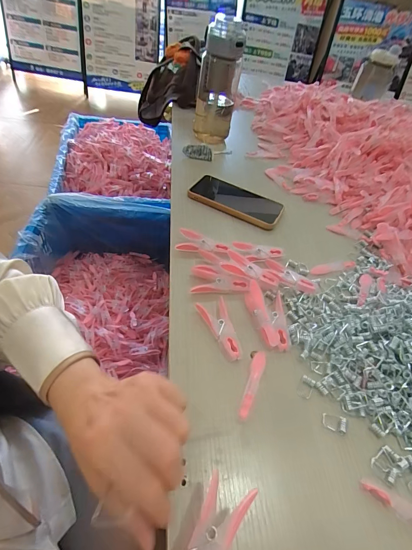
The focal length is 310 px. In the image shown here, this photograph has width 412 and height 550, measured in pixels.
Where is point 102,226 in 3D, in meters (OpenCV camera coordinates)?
(-0.345, -0.161, 1.017)

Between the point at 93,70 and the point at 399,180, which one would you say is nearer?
the point at 399,180

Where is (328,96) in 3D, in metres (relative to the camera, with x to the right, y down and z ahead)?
(0.307, -0.449, 0.768)

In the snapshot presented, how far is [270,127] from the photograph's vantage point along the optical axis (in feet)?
2.430

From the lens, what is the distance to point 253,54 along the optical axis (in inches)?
84.96

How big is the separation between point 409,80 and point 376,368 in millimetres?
2703

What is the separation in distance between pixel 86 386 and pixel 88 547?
256mm

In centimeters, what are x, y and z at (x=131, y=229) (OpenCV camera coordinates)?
(-25.1, -15.3, 103.2)

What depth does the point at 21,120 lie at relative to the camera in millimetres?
1987

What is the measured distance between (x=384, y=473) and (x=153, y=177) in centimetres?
111.3

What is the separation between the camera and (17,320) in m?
0.300

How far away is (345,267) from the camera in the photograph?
1.478ft

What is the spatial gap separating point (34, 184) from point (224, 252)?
152.1 centimetres

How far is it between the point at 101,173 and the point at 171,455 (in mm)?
1076

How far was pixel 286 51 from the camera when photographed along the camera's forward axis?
2147 millimetres

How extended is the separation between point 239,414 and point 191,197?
1.150 feet

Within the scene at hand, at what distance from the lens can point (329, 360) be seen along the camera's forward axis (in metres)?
0.341

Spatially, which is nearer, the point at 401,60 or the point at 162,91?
the point at 162,91

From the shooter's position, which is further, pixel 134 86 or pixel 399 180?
pixel 134 86

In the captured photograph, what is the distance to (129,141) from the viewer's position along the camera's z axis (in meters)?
1.258

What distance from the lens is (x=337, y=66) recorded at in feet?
7.054

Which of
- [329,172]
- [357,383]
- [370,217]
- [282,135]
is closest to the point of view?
[357,383]

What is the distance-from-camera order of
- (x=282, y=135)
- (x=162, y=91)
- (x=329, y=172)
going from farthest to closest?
(x=162, y=91) → (x=282, y=135) → (x=329, y=172)
